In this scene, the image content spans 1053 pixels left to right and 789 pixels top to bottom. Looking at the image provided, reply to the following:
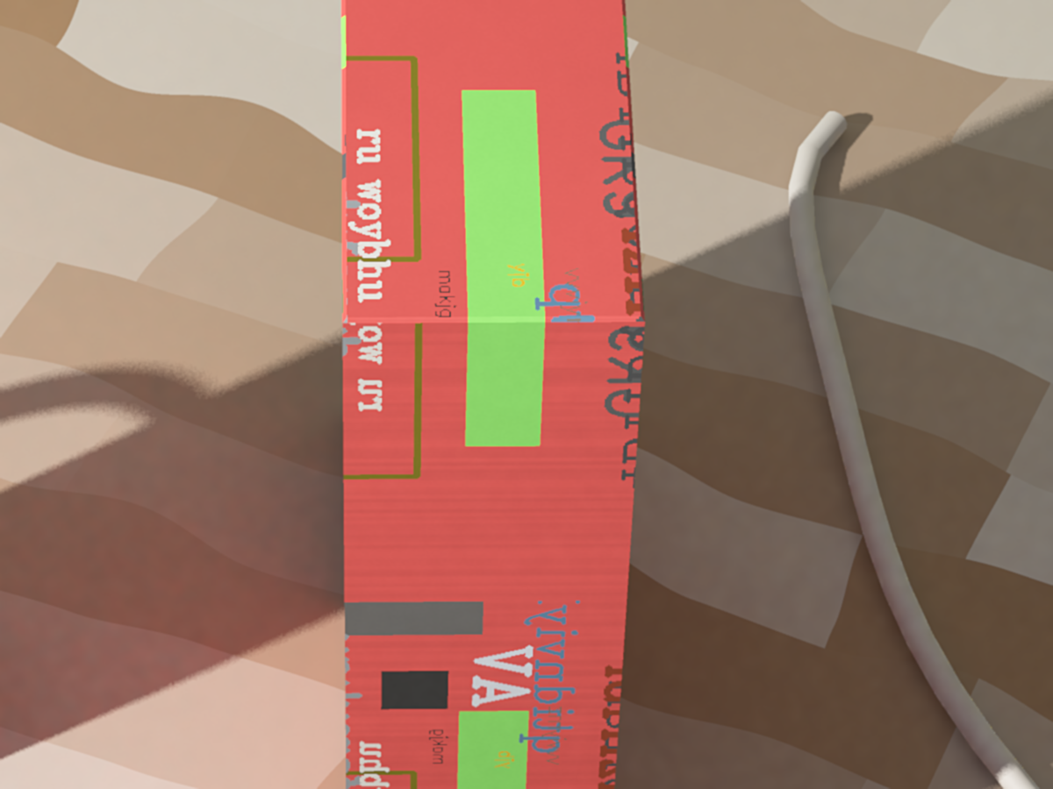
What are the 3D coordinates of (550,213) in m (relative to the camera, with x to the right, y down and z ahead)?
(0.005, -0.036, 0.923)

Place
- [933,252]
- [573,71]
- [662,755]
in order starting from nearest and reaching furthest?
1. [573,71]
2. [662,755]
3. [933,252]

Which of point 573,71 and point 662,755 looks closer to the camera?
point 573,71

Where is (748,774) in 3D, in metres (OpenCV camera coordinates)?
(0.052, 0.089, 1.095)

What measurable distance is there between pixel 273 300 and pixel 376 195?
0.876ft

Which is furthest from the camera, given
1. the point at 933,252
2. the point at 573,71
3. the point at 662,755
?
the point at 933,252

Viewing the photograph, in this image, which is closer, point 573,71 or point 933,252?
point 573,71

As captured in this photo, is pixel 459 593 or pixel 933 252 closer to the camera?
pixel 459 593

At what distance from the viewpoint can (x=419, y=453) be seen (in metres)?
0.934

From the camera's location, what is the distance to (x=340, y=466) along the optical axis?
1154mm

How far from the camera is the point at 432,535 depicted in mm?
953

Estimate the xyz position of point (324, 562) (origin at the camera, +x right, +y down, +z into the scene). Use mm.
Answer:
(-49, 41, 1134)

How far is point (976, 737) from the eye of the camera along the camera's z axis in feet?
3.597

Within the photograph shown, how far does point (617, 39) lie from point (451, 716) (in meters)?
0.152

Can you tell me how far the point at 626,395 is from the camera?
92.2cm

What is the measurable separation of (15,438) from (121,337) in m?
0.042

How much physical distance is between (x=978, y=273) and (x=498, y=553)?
0.280m

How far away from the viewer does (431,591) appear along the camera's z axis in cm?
96.7

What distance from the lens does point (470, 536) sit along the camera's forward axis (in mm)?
954

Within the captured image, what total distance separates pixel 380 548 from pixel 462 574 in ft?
0.062

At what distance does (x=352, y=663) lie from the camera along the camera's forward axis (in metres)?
0.984

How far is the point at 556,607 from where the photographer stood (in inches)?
38.27

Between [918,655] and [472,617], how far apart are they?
175 millimetres
